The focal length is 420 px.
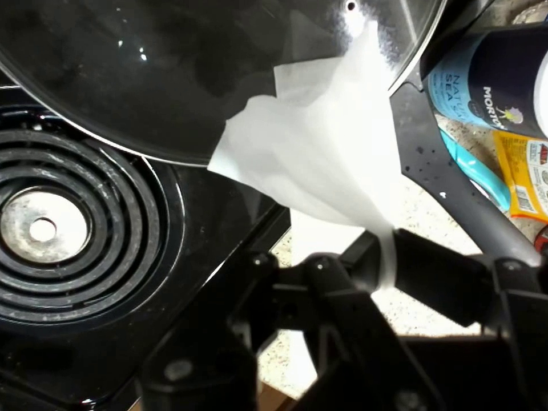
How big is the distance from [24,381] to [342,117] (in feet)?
1.137

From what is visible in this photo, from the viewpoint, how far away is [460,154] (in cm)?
40.5

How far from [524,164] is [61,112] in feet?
1.268

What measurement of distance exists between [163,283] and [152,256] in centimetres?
2.9

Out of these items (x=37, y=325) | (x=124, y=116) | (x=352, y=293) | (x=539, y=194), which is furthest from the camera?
(x=539, y=194)

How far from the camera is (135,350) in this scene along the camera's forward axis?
362 mm

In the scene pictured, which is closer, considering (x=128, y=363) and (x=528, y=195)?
(x=128, y=363)

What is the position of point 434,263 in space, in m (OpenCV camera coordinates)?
(0.053, 0.019, 0.134)

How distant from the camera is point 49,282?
1.062 feet

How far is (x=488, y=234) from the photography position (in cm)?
28.2

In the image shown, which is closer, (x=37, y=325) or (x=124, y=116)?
(x=124, y=116)

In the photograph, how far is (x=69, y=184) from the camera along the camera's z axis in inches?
12.02

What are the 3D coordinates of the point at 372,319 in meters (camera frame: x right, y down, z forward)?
(0.021, 0.025, 0.088)

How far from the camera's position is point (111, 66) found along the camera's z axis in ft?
0.801

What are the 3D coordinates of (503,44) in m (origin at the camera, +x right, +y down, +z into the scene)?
(0.170, -0.119, 0.298)

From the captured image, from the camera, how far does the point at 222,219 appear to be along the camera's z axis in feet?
1.118

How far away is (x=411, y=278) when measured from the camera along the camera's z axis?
0.144 metres

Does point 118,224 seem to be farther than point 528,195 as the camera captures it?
No

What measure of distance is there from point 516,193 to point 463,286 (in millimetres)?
354

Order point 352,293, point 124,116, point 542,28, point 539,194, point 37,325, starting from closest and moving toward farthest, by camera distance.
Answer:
point 352,293 < point 124,116 < point 542,28 < point 37,325 < point 539,194

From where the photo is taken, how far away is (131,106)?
0.248 metres

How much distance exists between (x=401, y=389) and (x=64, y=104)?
0.224m

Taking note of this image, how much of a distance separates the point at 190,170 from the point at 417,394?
27.8 cm
